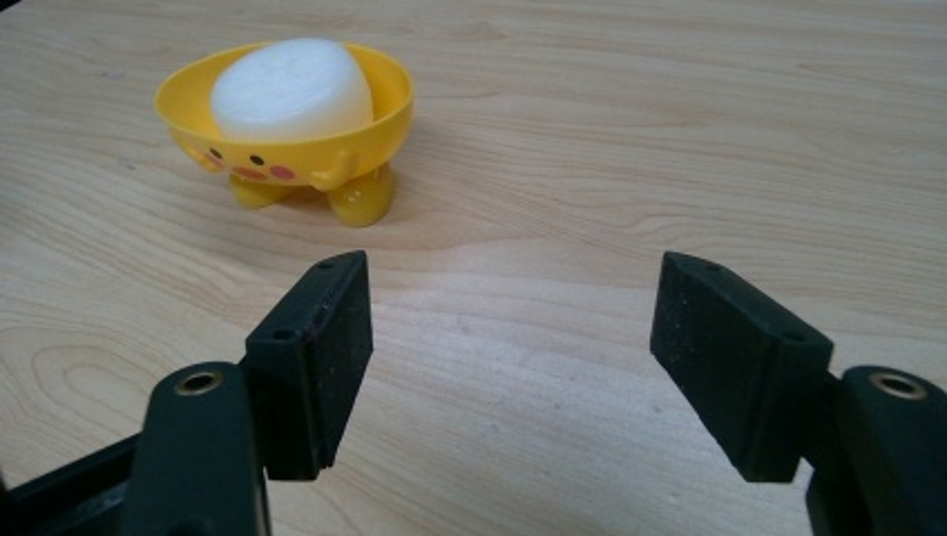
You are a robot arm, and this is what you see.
Q: Measured side to side, is the white ball larger than 2 inches? Write 1 for yes and 0 for no.
A: 1
